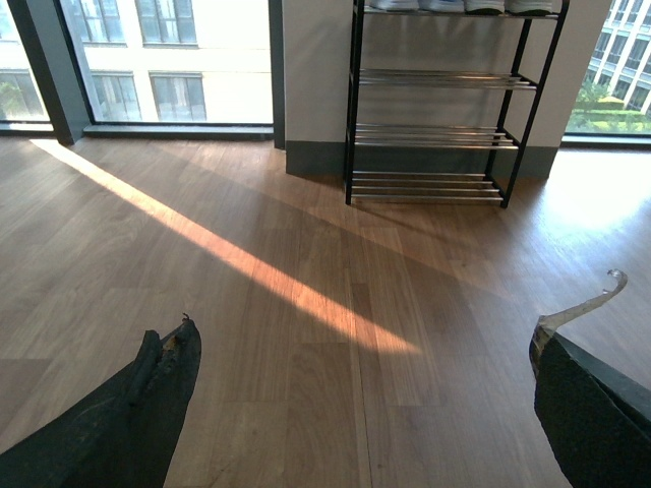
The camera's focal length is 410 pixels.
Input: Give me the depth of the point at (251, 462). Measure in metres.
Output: 0.57
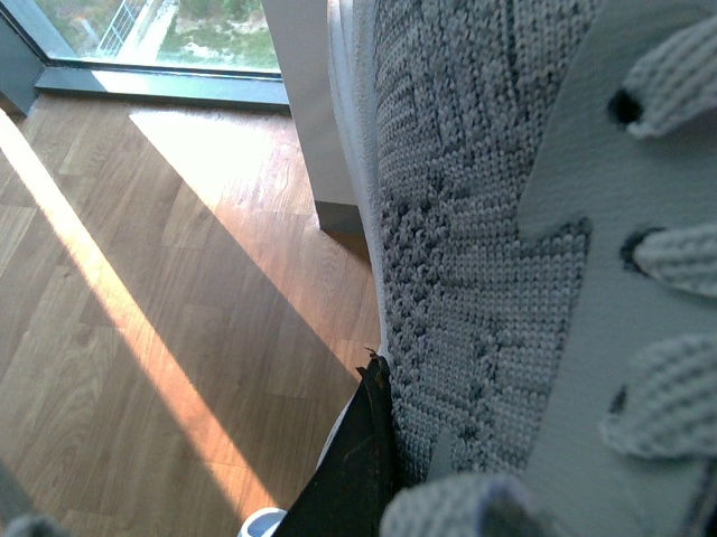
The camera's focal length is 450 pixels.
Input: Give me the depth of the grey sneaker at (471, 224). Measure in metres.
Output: 0.07
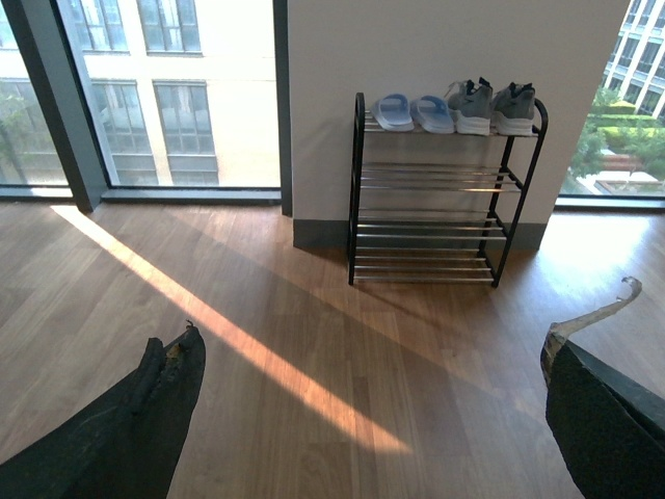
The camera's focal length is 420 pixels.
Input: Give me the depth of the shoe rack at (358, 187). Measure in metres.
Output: 1.21
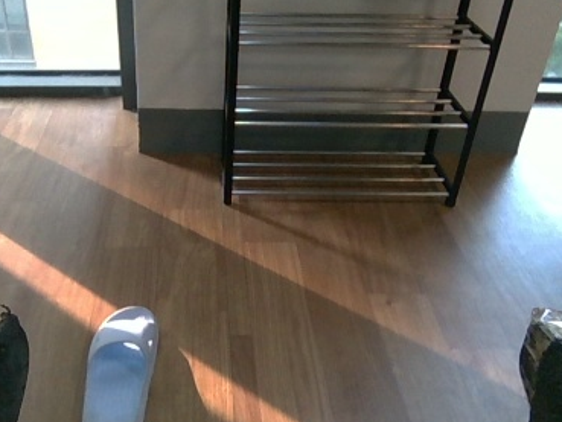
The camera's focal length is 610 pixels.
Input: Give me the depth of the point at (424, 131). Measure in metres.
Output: 1.40
